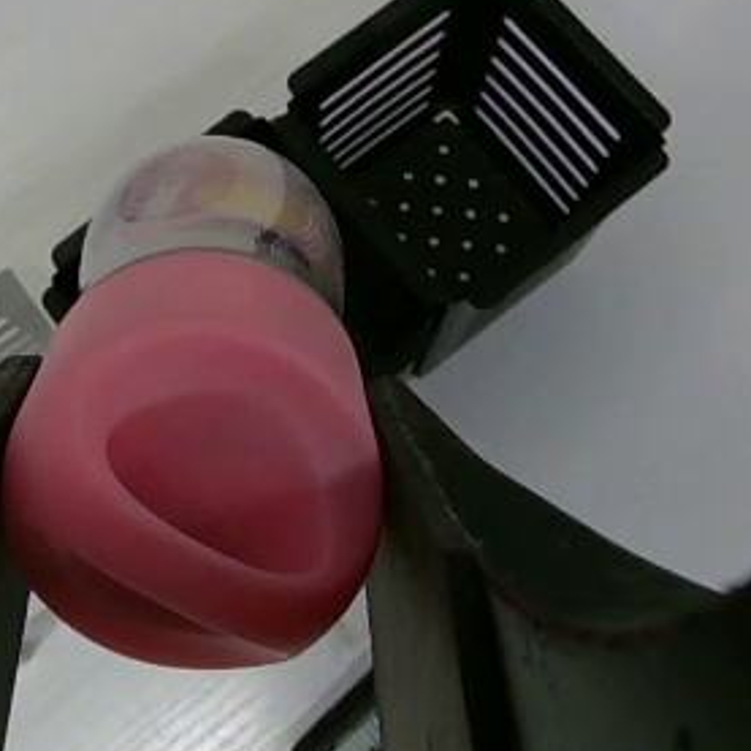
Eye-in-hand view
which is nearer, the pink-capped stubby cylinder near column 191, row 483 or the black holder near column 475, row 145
The pink-capped stubby cylinder is the nearer one.
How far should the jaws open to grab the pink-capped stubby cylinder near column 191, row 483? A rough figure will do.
The pink-capped stubby cylinder near column 191, row 483: about 4 cm.
